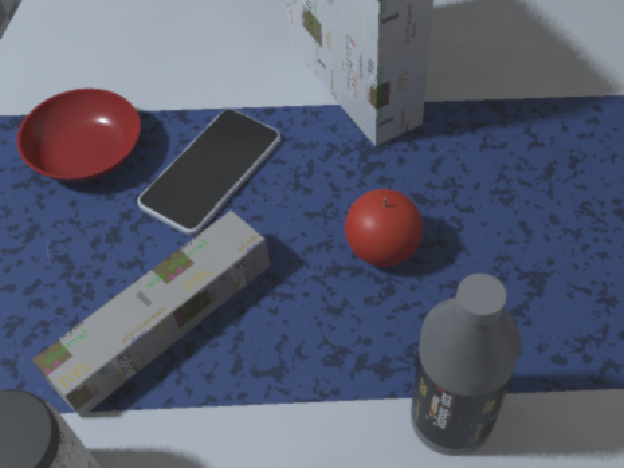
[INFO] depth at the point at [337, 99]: 0.858 m.
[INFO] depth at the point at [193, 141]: 0.827 m.
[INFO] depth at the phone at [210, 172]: 0.803 m.
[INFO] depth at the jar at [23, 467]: 0.525 m.
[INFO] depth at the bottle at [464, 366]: 0.524 m.
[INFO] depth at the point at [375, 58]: 0.735 m.
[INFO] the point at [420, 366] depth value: 0.564 m.
